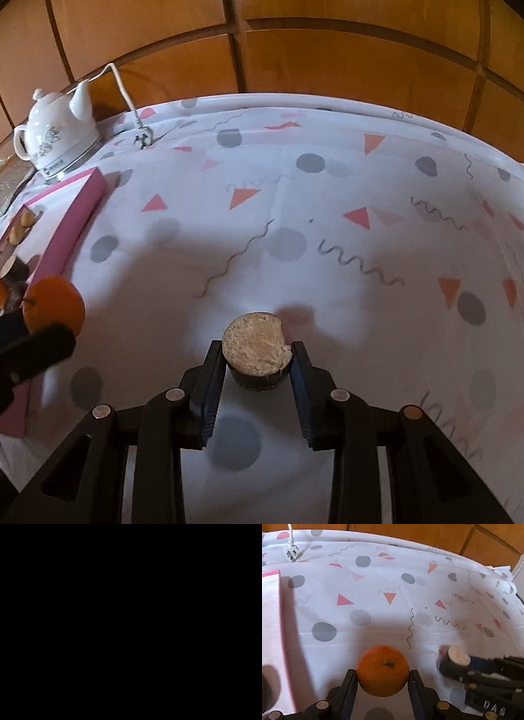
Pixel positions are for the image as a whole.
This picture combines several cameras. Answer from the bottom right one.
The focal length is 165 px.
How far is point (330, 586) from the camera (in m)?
0.251
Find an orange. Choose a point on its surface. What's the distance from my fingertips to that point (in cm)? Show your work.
Where the fingertips would meet: pixel (381, 672), depth ~ 13.1 cm
Orange: pixel (382, 670), depth ~ 10.2 cm
Ahead = object depth - fingertip depth = 10.2 - 13.1 = -2.9 cm
Right of the fingertips ~ 0.1 cm
Down from the fingertips ~ -0.9 cm
Straight-line distance = sqrt(ahead**2 + right**2 + down**2) = sqrt((-2.9)**2 + 0.1**2 + (-0.9)**2) = 3.0 cm
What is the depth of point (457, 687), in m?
0.188
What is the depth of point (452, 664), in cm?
17.2
